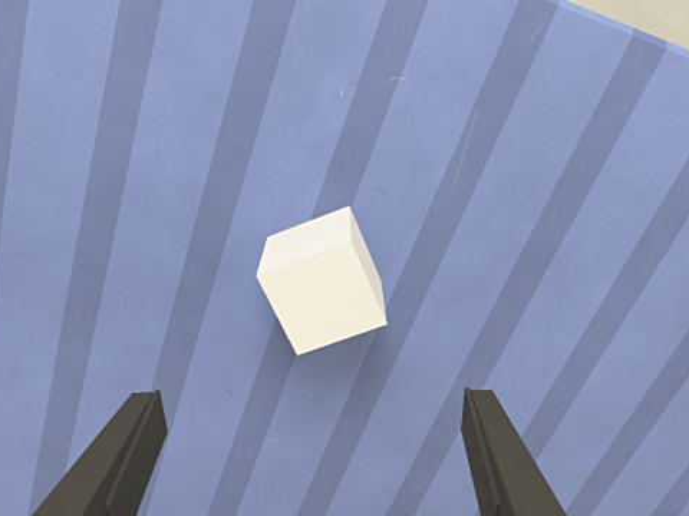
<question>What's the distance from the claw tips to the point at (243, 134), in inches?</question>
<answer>3.1 in</answer>
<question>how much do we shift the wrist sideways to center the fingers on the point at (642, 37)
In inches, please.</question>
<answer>3.4 in to the right</answer>
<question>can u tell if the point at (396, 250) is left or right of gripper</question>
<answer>right</answer>
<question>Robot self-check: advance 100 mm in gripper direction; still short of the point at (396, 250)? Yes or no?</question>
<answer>no</answer>
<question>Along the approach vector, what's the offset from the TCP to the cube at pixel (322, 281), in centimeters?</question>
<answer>3.0 cm</answer>
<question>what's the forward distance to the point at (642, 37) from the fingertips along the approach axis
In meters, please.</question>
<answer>0.061 m</answer>
